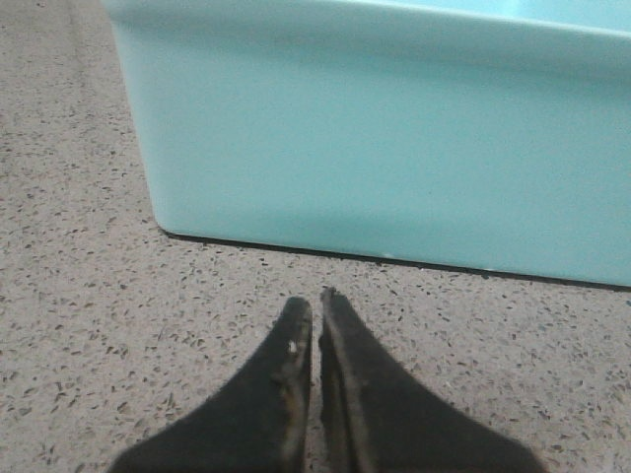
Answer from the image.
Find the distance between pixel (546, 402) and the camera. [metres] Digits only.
0.16
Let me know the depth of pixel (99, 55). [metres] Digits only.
0.37
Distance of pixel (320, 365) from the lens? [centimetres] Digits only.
10
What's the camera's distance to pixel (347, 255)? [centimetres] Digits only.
21
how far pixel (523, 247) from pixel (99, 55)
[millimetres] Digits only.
334
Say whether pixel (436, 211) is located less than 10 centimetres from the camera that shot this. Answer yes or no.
no
